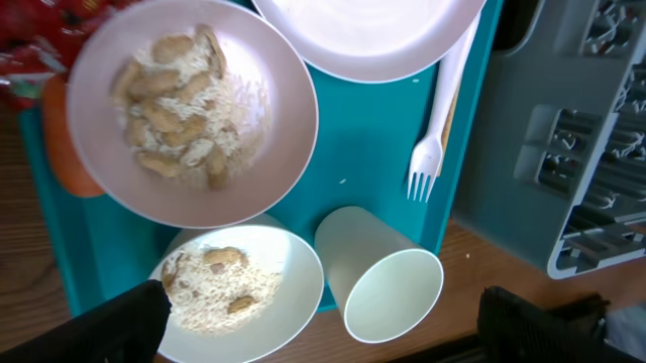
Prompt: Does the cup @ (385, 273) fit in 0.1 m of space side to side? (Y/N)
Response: Y.

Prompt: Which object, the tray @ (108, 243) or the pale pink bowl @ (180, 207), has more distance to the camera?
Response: tray

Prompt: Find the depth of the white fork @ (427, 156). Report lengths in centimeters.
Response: 28.0

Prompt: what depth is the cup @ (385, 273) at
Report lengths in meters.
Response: 0.266

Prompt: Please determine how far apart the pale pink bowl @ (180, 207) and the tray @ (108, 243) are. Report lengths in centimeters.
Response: 7.7

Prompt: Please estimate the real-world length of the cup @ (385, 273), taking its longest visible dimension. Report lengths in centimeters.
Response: 9.9

